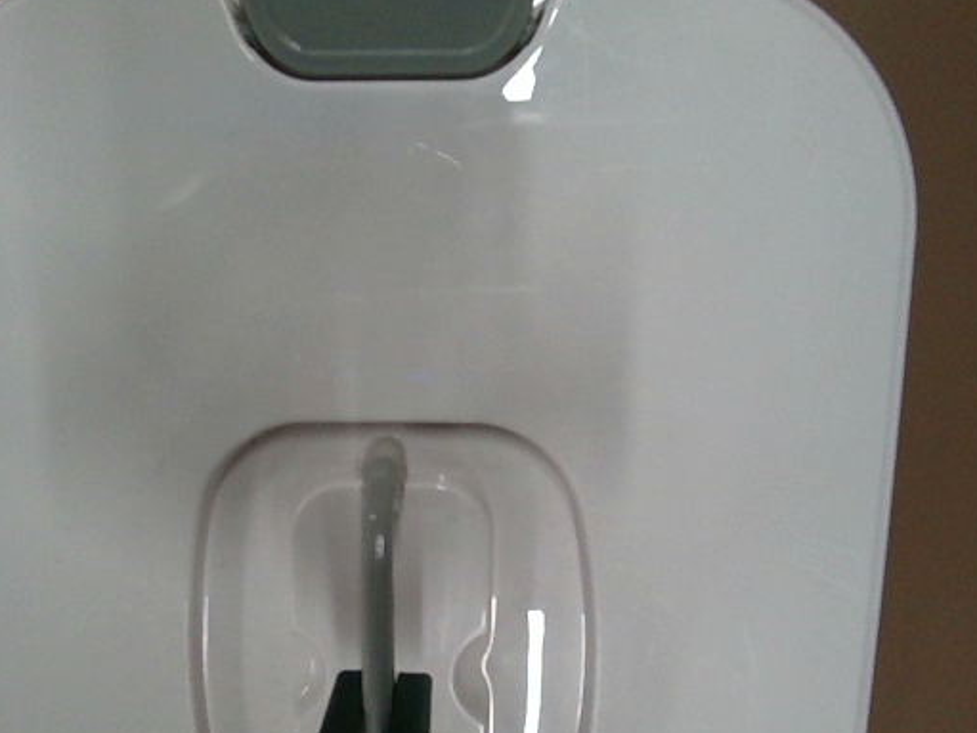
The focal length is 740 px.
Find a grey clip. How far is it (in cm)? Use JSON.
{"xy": [383, 31], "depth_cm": 15.1}
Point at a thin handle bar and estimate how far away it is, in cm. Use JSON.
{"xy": [379, 540], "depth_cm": 16.5}
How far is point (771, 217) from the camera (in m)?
0.160
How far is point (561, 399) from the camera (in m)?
0.166
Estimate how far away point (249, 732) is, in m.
0.182
